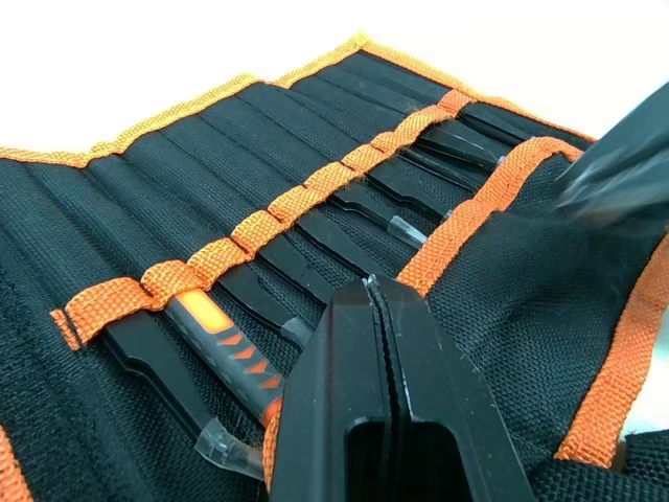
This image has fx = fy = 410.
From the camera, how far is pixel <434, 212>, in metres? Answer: About 0.124 metres.
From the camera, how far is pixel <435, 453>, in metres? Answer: About 0.057 metres.
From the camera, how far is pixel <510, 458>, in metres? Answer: About 0.053 metres.
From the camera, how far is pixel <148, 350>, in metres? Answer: About 0.087 metres.
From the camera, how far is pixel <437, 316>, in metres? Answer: About 0.094 metres.
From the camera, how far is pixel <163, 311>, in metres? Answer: About 0.095 metres.
